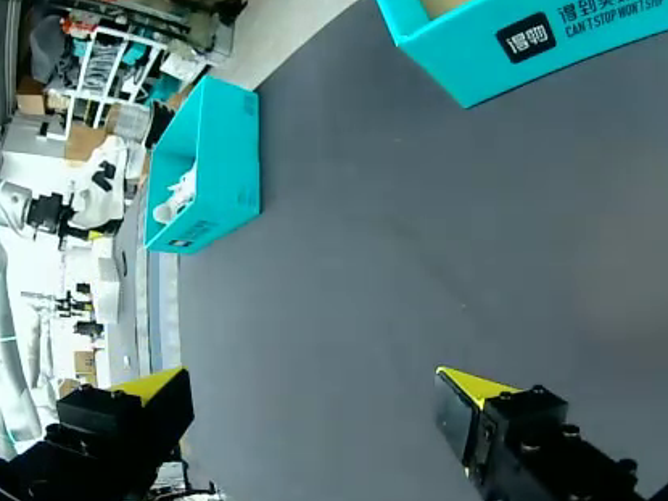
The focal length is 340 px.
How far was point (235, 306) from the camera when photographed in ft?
2.222

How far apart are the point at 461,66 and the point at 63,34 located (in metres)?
3.624

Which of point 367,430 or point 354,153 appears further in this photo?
point 354,153

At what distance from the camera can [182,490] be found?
171.5cm

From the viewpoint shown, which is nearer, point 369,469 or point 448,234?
point 448,234

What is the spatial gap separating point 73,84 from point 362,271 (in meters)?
4.158

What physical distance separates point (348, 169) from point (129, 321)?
156.0cm

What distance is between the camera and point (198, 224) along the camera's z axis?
65.4 cm

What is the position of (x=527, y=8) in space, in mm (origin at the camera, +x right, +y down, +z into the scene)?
(168, -204, 197)

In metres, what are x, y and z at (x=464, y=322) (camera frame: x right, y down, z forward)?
(0.141, 0.078, 0.340)

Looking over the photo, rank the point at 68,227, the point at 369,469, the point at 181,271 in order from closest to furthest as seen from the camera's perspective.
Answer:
the point at 369,469
the point at 68,227
the point at 181,271

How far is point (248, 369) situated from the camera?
24.60 inches

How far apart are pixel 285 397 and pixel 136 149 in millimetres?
2793

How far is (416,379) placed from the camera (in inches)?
14.67

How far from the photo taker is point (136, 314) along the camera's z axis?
1387 mm

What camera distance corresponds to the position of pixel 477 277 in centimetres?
33.6

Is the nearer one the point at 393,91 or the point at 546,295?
the point at 546,295

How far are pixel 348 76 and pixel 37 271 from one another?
14.629 feet

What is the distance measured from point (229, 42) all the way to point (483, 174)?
3.370 metres

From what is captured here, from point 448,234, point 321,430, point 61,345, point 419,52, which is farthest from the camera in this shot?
point 61,345

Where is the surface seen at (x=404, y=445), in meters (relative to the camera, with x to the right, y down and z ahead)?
(0.092, 0.244, 0.368)

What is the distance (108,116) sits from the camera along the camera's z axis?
2362 mm

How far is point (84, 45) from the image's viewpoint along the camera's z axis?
218.0 centimetres
